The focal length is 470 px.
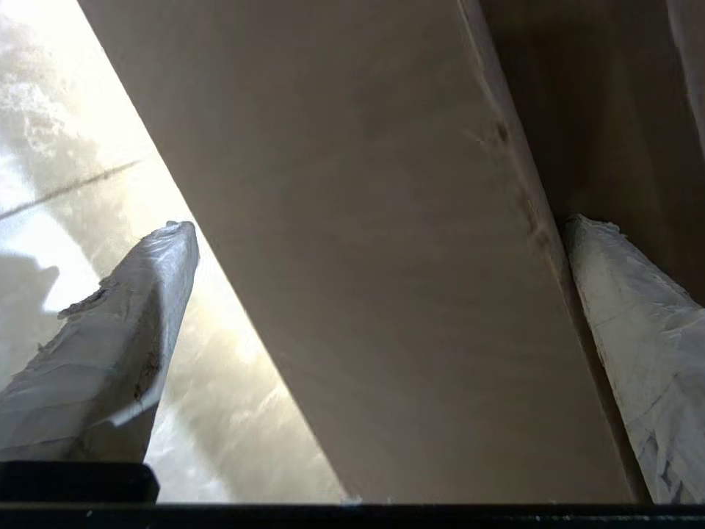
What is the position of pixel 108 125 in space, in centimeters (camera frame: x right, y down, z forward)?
(-24.4, -13.9, 46.3)

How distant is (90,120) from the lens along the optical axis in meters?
0.455

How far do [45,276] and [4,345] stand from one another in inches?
2.90

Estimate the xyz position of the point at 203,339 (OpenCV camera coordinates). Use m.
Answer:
(-0.166, 0.082, 0.521)

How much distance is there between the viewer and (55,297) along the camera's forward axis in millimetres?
451

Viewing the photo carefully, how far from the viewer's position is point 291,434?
0.580 metres

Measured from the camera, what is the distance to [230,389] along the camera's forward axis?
538 millimetres

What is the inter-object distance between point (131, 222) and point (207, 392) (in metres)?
0.202

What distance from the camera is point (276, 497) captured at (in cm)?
57.7

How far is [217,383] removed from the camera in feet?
1.739

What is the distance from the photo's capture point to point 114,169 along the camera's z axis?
46.8cm

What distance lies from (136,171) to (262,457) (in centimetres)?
35.4

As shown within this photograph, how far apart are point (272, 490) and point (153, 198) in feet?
1.213

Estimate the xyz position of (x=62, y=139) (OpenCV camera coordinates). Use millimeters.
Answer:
(-280, -120, 445)

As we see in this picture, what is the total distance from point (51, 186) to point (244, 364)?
26.9cm

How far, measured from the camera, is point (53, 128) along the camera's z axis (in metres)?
0.441

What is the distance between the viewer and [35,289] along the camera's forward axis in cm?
44.2
